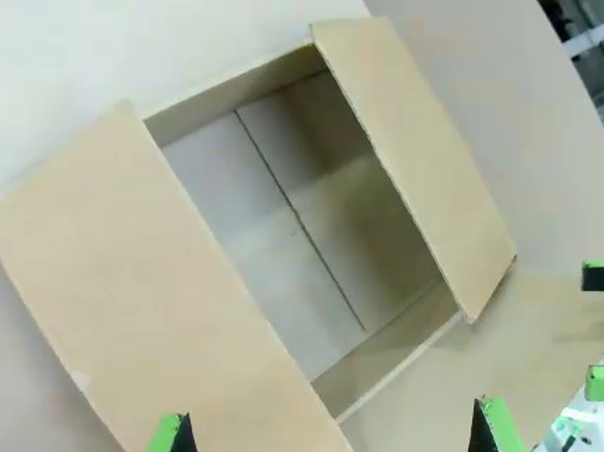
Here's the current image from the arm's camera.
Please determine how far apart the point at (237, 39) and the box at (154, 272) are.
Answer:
It comes to 7 inches.
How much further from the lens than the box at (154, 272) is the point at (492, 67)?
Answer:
Just about 13 inches.
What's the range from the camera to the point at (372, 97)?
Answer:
Depth: 14 inches.
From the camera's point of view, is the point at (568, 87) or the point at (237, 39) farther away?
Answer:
The point at (568, 87) lies farther out.
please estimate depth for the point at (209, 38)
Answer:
Close to 14 inches.
